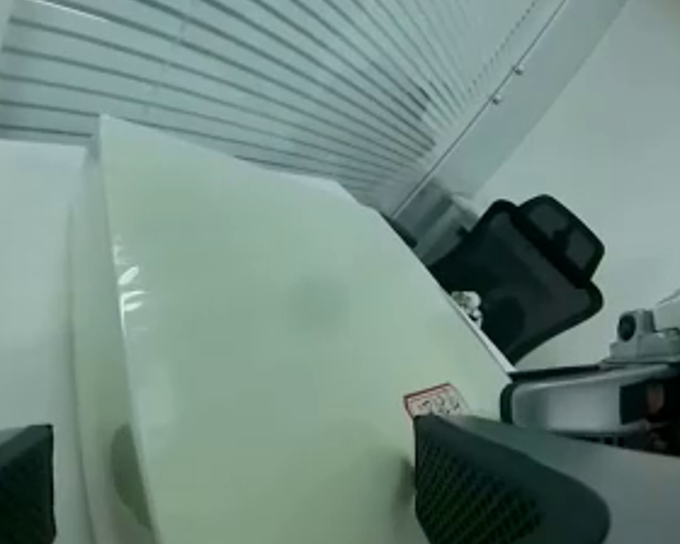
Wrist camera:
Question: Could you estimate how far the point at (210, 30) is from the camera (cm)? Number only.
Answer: 28.7

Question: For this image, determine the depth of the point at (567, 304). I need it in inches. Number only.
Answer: 45.4

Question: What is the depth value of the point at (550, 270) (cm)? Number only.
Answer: 118.1

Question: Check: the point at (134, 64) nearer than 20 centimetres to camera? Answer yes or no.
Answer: No

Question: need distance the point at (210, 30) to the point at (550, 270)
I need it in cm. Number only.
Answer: 122.0

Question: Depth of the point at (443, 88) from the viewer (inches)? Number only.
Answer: 29.2

